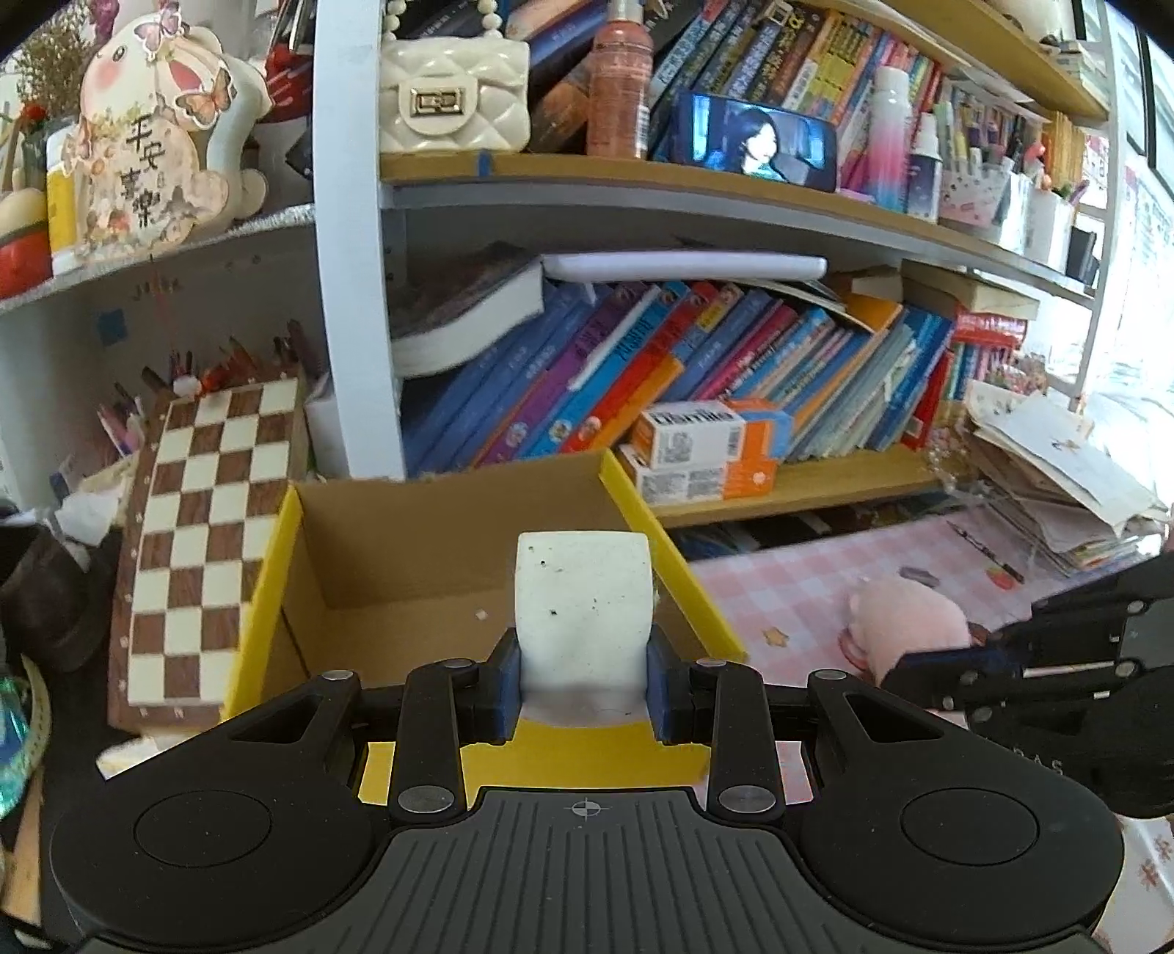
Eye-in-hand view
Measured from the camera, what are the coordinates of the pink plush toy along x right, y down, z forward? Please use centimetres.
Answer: (21.8, 7.7, 33.1)
